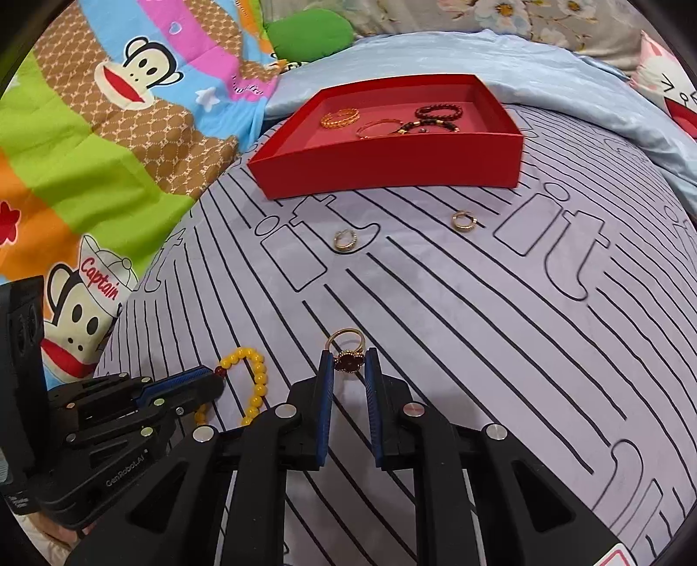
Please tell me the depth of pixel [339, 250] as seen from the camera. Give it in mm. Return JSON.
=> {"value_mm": 196}
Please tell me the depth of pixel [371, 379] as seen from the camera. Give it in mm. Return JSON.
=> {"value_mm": 97}
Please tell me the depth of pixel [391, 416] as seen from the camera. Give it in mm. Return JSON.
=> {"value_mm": 77}
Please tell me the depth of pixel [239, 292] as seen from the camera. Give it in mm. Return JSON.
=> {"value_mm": 202}
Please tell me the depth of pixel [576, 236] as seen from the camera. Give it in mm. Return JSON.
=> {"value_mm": 144}
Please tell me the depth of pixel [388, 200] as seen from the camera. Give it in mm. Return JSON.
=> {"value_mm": 210}
